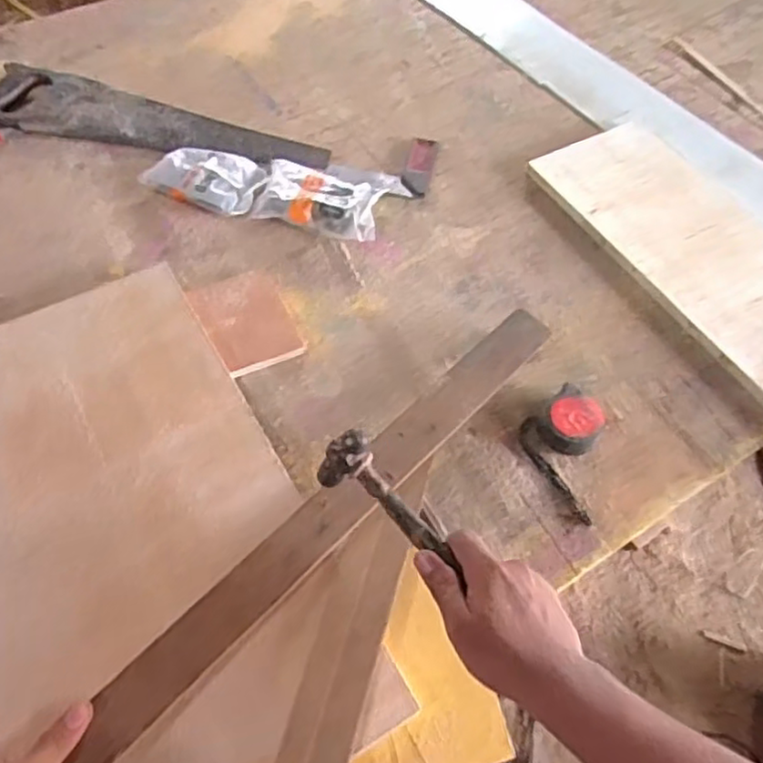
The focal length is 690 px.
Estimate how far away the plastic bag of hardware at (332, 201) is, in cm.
94.3
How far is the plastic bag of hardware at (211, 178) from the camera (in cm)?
95.1
